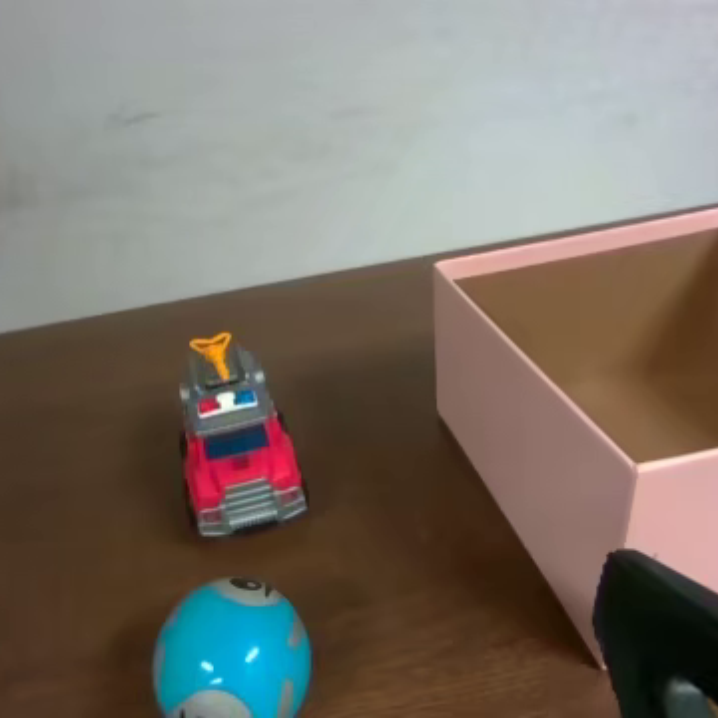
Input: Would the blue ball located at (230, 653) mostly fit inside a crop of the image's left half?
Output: yes
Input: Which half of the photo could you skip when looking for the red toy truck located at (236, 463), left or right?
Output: right
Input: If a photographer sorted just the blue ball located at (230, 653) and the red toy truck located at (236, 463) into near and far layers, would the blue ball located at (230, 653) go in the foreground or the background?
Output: the foreground
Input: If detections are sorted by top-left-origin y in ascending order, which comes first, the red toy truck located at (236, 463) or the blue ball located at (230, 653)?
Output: the red toy truck
